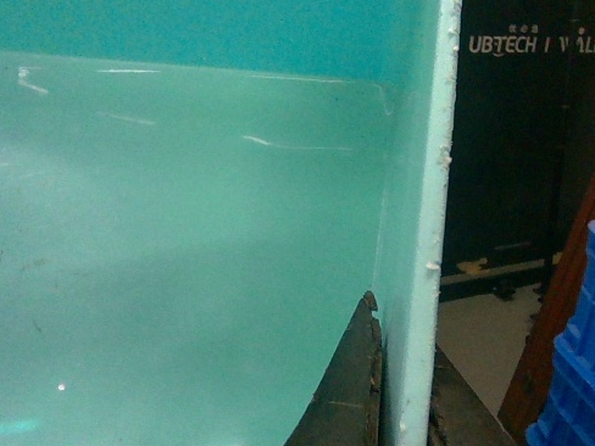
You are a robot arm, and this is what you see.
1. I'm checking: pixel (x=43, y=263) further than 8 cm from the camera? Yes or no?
Yes.
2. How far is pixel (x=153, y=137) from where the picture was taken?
19.3 cm.
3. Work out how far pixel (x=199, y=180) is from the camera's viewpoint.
18.8 cm.
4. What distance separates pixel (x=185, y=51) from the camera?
19.4 cm.
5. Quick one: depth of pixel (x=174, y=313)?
18.1 cm.
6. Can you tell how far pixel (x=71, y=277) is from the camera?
18.6 cm.
